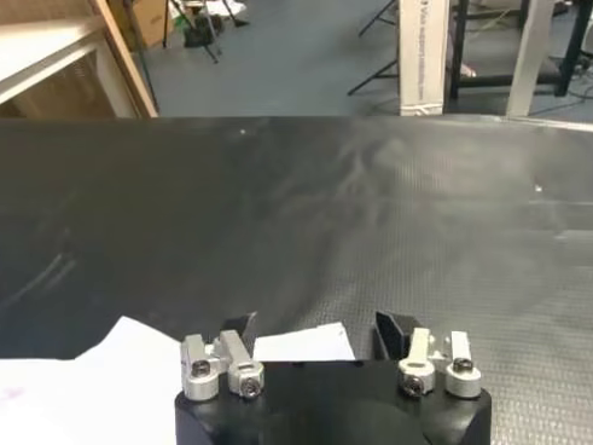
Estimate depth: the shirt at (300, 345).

I'd say 0.232 m.

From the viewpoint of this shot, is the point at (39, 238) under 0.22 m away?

No.

